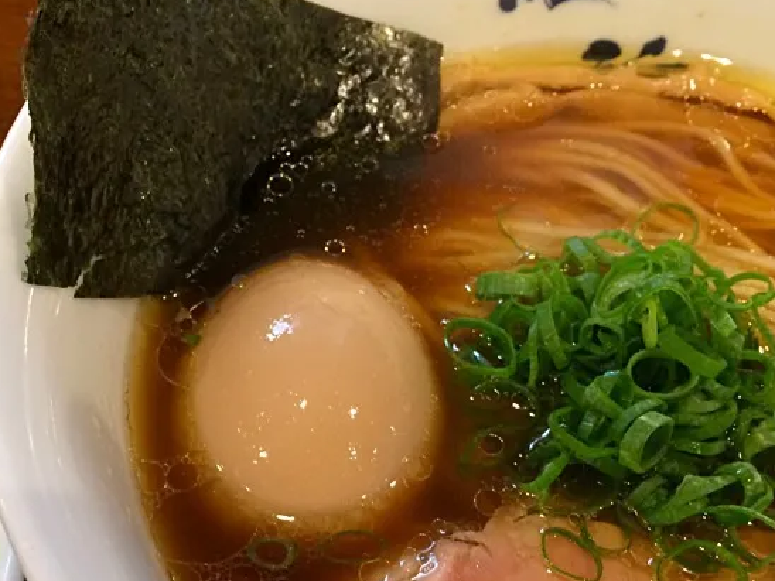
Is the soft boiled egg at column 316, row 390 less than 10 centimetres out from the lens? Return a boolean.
false

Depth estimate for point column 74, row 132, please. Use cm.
Maybe 25.0 centimetres.

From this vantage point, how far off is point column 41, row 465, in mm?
Approximately 227 millimetres.

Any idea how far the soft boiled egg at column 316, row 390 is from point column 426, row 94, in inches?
Just about 3.0 inches.

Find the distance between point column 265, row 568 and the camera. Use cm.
I'd estimate 26.4 centimetres.

